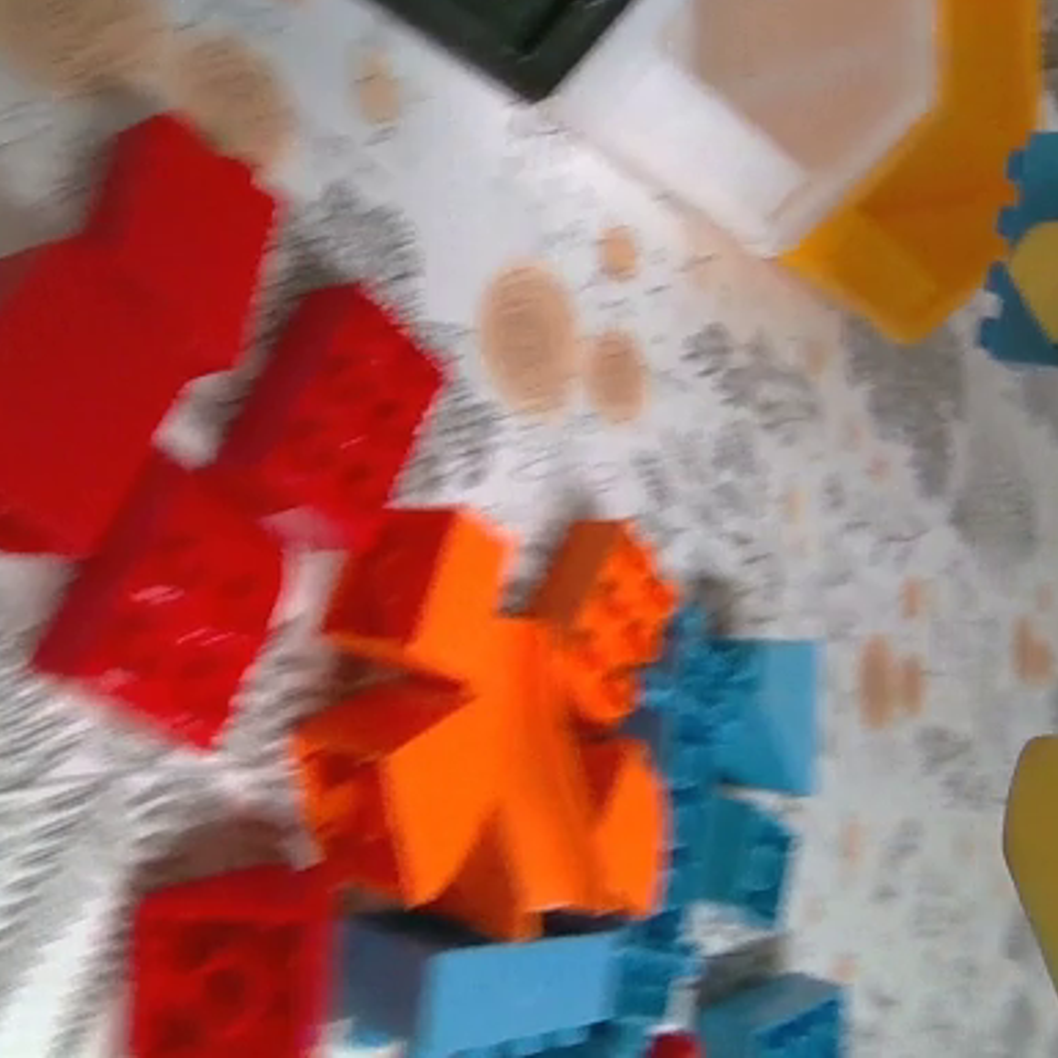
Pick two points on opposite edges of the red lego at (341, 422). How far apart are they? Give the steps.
True size ≈ 3.4 cm
Endpoints: (260, 377), (404, 458)
Size in pixels = √((404 - 260)² + (458 - 377)²) = 165 px
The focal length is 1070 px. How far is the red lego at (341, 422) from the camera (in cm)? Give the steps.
Depth = focal length × true size / size in pixels = 1070 × 3.4 / 165 = 22.0 cm
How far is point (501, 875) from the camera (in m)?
0.221
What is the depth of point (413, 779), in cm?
20.7
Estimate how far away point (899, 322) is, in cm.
41.6
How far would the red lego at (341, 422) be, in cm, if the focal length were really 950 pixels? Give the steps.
Depth = focal length × true size / size in pixels = 950 × 3.4 / 165 = 19.6 cm
